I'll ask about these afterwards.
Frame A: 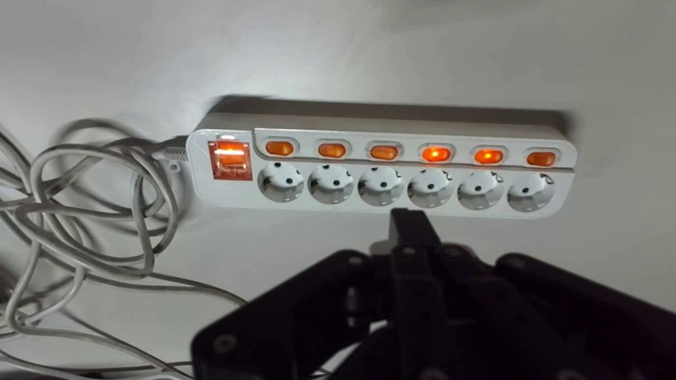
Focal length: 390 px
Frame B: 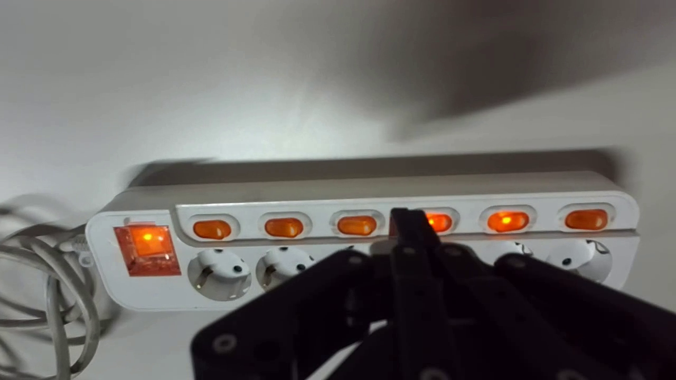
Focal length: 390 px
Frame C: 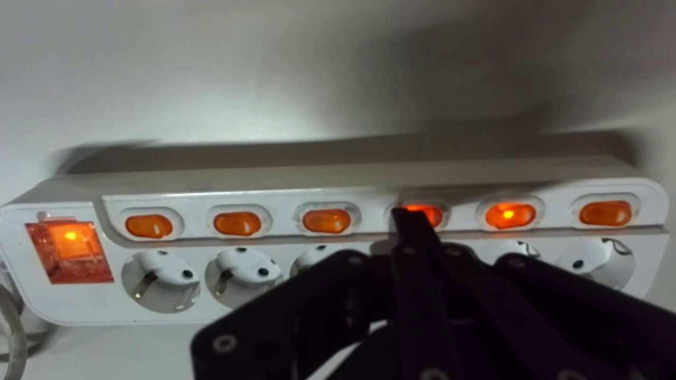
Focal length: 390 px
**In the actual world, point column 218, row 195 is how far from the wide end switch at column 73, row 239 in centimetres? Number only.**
7.5

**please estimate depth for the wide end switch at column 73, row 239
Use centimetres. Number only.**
18.5

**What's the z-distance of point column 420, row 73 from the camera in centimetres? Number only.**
18.6

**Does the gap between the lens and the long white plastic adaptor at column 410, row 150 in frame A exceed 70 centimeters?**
nope

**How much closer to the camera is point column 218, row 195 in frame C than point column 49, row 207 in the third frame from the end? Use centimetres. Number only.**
18.1

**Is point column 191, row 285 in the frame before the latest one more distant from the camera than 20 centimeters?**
yep

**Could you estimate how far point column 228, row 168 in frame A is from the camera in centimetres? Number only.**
32.0

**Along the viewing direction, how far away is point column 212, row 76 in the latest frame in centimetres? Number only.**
18.8

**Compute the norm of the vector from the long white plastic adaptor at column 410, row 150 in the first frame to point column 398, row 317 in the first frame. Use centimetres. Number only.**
23.5

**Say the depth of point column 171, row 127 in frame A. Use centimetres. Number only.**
34.3

